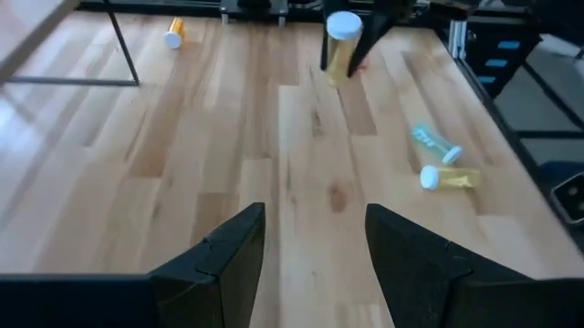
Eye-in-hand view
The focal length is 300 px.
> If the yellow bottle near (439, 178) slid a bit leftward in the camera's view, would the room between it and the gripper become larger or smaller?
smaller
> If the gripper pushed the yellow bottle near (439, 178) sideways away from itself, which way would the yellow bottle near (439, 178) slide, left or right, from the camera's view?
right
